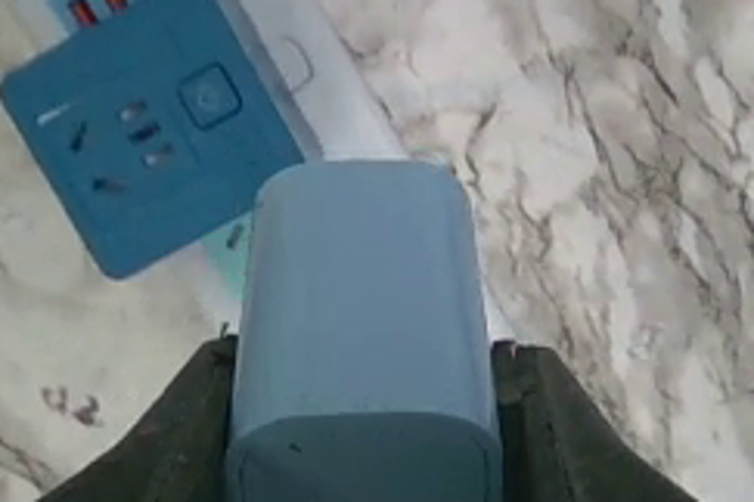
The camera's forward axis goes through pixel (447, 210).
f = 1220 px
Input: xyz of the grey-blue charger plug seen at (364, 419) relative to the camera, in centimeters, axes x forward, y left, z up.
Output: (11.6, 0.8, -2.0)
